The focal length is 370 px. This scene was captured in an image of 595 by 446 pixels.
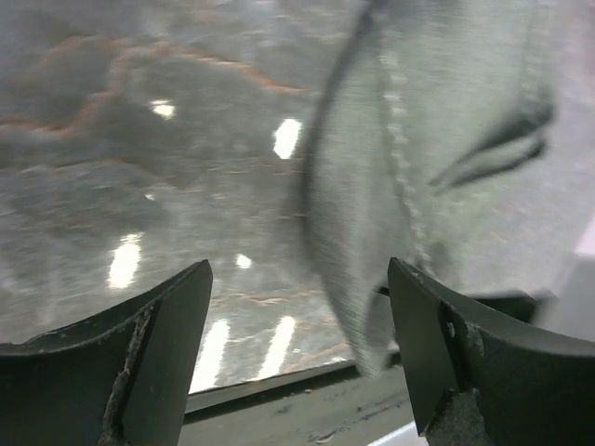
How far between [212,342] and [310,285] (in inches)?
2.85

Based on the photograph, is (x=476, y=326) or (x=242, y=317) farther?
(x=242, y=317)

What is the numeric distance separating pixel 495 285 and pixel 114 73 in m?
0.498

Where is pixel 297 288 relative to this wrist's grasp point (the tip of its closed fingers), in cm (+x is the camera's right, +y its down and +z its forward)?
(-0.1, 2.3, 8.8)

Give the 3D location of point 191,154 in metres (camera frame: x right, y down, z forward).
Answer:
(-0.048, -0.030, 0.157)

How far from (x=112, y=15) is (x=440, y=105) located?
205 mm

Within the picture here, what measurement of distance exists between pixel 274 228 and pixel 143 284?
73 millimetres

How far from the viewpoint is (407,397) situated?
44.3 cm

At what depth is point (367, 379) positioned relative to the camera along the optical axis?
358 millimetres

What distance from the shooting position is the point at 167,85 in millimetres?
140

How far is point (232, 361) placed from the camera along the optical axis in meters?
0.228

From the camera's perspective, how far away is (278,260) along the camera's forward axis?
8.50 inches

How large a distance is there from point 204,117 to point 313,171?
0.233 feet

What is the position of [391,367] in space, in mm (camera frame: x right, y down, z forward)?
(94, 151, 383)

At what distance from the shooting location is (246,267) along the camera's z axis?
0.666ft

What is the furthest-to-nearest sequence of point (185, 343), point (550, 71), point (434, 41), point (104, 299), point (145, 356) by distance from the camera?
1. point (550, 71)
2. point (434, 41)
3. point (104, 299)
4. point (185, 343)
5. point (145, 356)

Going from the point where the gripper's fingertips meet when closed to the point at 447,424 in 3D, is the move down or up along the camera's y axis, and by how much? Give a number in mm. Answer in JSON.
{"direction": "down", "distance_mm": 31}

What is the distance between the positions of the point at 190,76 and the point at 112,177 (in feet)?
0.164

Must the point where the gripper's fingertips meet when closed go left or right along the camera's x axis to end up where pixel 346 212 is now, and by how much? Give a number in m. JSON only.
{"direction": "right", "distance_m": 0.028}

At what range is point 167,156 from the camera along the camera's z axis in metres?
0.152

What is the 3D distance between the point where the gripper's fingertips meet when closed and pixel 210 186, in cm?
5.8

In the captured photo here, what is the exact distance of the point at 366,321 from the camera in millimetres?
236

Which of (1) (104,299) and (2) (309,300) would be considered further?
(2) (309,300)

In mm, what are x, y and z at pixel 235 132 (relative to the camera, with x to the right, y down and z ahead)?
(-31, -42, 166)

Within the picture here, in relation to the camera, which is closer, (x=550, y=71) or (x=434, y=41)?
(x=434, y=41)

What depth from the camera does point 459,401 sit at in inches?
3.27

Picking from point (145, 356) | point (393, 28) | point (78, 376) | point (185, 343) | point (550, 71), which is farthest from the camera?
point (550, 71)
